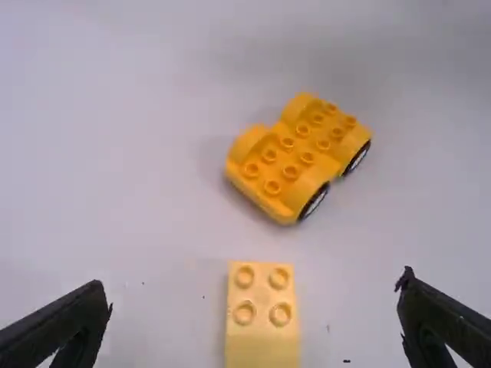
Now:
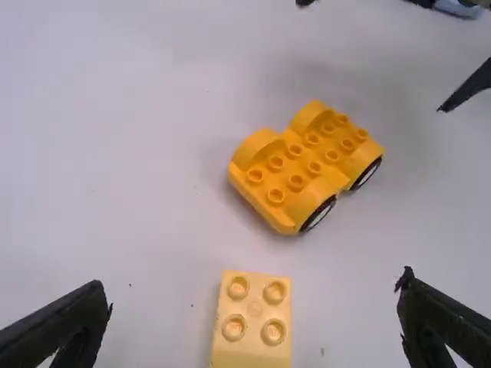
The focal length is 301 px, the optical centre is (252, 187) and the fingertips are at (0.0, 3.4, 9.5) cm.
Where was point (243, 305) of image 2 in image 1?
[251, 292]
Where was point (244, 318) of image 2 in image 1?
[253, 304]
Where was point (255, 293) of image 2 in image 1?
[260, 280]
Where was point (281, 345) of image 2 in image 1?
[289, 325]
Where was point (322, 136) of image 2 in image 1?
[312, 127]
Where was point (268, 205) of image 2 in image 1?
[266, 196]
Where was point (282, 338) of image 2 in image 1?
[289, 319]
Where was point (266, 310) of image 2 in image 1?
[273, 295]
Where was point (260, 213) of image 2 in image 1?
[259, 205]
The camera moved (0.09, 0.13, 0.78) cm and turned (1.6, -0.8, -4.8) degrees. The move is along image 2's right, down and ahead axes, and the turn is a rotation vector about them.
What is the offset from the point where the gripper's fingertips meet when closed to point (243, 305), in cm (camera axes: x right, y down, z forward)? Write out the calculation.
Match in image 1: (251, 292)
Lens distortion: small
Without the rotation = (251, 292) rotated by (-1.6, 0.8, 4.8) degrees = (246, 301)
Shift in y = 301 - 305 = -4 px, too small to triangulate
Estimated depth ~ 12.6 cm
Right of the camera = (x - centre x) * depth / focal length = (243 - 252) * 12.6 / 301 = -0.4 cm
Down from the camera = (y - centre y) * depth / focal length = (305 - 187) * 12.6 / 301 = 4.9 cm
Offset = (right, down, depth) - fingertips = (-0.4, 4.9, 12.6) - (0.0, 3.4, 9.5) = (-0.4, 1.5, 3.1) cm
If I closed now, would that point be between the fingertips? no
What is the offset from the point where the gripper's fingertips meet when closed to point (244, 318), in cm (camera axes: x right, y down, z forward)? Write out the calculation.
Match in image 1: (253, 304)
Lens distortion: small
Without the rotation = (253, 304) rotated by (-1.6, 0.8, 4.8) degrees = (247, 314)
Shift in y = 314 - 318 = -4 px, too small to triangulate
Estimated depth ~ 12.2 cm
Right of the camera = (x - centre x) * depth / focal length = (244 - 252) * 12.2 / 301 = -0.3 cm
Down from the camera = (y - centre y) * depth / focal length = (318 - 187) * 12.2 / 301 = 5.3 cm
Offset = (right, down, depth) - fingertips = (-0.3, 5.3, 12.2) - (0.0, 3.4, 9.5) = (-0.3, 1.9, 2.7) cm
If I closed now, would that point be between the fingertips? no
